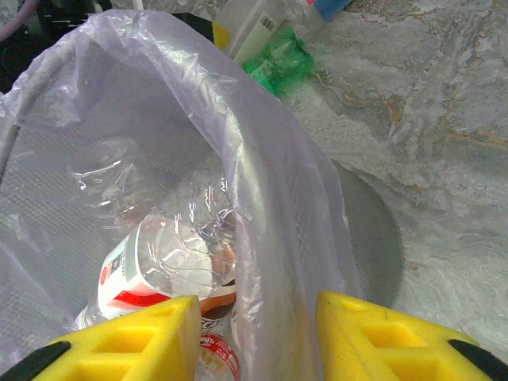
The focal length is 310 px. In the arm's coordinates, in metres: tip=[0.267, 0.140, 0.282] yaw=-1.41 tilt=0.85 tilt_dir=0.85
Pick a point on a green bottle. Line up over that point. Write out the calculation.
Green bottle: pixel (282, 63)
Going straight down, the gripper lands at: (415, 261)
Gap right in the image ≈ -0.110 m
Gap up in the image ≈ 0.231 m
Image right, in the arm's axes = (cos(yaw), sin(yaw)) = (cos(-1.41), sin(-1.41)) = (0.160, -0.987)
Image up, in the arm's axes = (-sin(yaw), cos(yaw)) = (0.987, 0.160)
Move = gap right * image right + gap up * image up = -0.110 * (0.160, -0.987) + 0.231 * (0.987, 0.160) = (0.210, 0.146) m
New position = tip + move = (0.267, 0.140) + (0.210, 0.146) = (0.477, 0.286) m
Length of the move = sqrt(0.210^2 + 0.146^2) = 0.256 m
Lined up before moving (within 0.02 m)? 0.256 >= 0.02, so no
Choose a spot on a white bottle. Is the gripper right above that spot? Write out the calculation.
White bottle: pixel (159, 270)
Going straight down, the gripper lands at: (415, 261)
Gap right in the image ≈ -0.098 m
Gap up in the image ≈ 0.005 m (measured parallel to the ground, though from here the point appears below the landing spot)
Image right, in the arm's axes = (cos(yaw), sin(yaw)) = (cos(-1.41), sin(-1.41)) = (0.160, -0.987)
Image up, in the arm's axes = (-sin(yaw), cos(yaw)) = (0.987, 0.160)
Move = gap right * image right + gap up * image up = -0.098 * (0.160, -0.987) + 0.005 * (0.987, 0.160) = (-0.011, 0.098) m
New position = tip + move = (0.267, 0.140) + (-0.011, 0.098) = (0.256, 0.238) m
Length of the move = sqrt((-0.011)^2 + 0.098^2) = 0.099 m
Lined up (within 0.02 m)? 0.099 >= 0.02, so no
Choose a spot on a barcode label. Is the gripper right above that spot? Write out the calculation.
Barcode label: pixel (267, 21)
Going straight down, the gripper lands at: (415, 261)
Gap right in the image ≈ -0.136 m
Gap up in the image ≈ 0.304 m
Image right, in the arm's axes = (cos(yaw), sin(yaw)) = (cos(-1.41), sin(-1.41)) = (0.160, -0.987)
Image up, in the arm's axes = (-sin(yaw), cos(yaw)) = (0.987, 0.160)
Move = gap right * image right + gap up * image up = -0.136 * (0.160, -0.987) + 0.304 * (0.987, 0.160) = (0.278, 0.183) m
New position = tip + move = (0.267, 0.140) + (0.278, 0.183) = (0.545, 0.323) m
Length of the move = sqrt(0.278^2 + 0.183^2) = 0.333 m
Lined up (within 0.02 m)? 0.333 >= 0.02, so no
